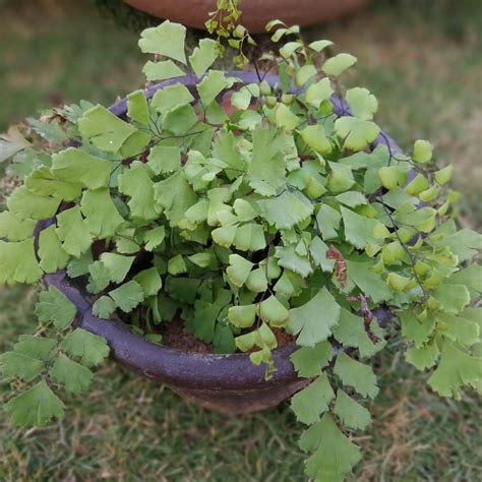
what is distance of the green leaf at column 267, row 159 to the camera 724mm
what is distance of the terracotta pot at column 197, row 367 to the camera 747mm
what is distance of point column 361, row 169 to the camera 804mm
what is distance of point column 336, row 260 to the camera 730mm
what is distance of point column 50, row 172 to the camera 729mm
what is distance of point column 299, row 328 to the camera 719mm
